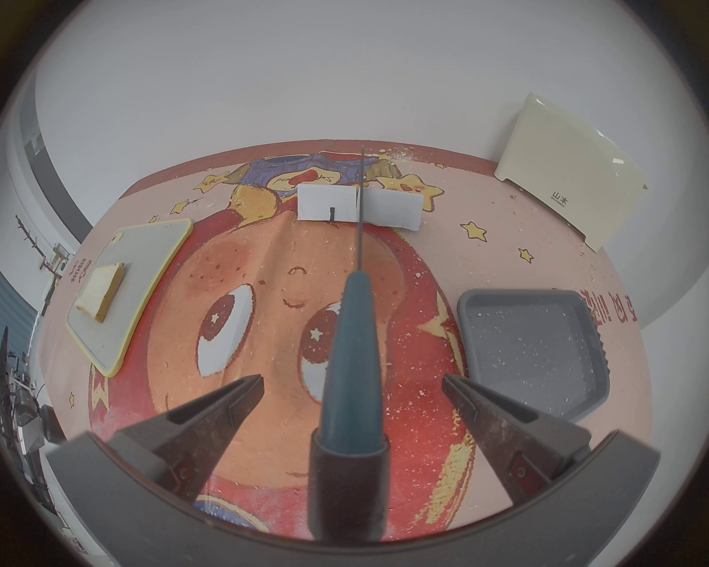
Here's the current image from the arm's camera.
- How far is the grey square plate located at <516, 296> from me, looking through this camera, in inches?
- 4.8 in.
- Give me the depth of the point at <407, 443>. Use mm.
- Maybe 85 mm.
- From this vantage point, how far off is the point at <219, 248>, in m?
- That's 0.163 m.
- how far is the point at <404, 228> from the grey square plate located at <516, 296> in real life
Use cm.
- About 11.2 cm apart.
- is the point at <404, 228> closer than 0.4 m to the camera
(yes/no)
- yes
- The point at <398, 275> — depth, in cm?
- Roughly 14.5 cm.
